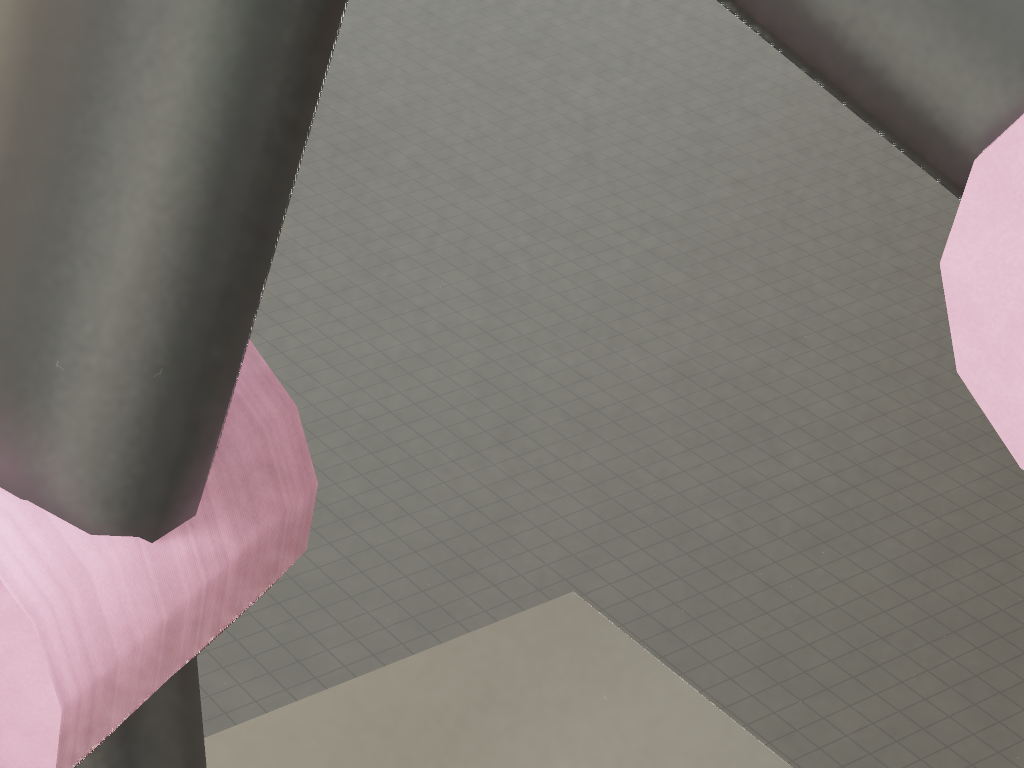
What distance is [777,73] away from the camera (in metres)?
3.60

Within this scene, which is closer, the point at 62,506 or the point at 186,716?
the point at 62,506

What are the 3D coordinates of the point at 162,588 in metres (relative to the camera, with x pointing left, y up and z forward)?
(0.075, -0.044, 0.526)

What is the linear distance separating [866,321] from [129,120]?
2.53 metres

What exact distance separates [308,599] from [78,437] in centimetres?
194.6

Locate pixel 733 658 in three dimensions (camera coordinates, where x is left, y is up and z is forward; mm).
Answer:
(-212, -263, 2331)

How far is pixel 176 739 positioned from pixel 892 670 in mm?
1812

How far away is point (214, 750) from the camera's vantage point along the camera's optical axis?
0.80 metres

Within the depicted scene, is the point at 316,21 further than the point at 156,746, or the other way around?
the point at 156,746

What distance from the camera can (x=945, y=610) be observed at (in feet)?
7.87

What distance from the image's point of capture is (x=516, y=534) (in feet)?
8.28

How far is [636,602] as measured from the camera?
95.04 inches

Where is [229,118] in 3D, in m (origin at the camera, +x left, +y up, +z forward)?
(0.052, 0.049, 0.449)

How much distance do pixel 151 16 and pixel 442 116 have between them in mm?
3062

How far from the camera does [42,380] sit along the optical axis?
0.48m

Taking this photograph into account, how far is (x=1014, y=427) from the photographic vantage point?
42.0 centimetres

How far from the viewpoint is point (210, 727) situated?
2.24 meters

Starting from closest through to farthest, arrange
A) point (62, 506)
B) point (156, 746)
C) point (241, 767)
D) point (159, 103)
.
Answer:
point (159, 103), point (62, 506), point (156, 746), point (241, 767)

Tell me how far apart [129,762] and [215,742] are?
25.1 centimetres

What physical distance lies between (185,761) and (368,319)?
7.795 feet

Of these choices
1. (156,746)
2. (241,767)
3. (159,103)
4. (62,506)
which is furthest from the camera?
(241,767)

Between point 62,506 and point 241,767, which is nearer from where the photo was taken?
point 62,506

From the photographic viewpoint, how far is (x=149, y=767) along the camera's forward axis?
1.835 feet
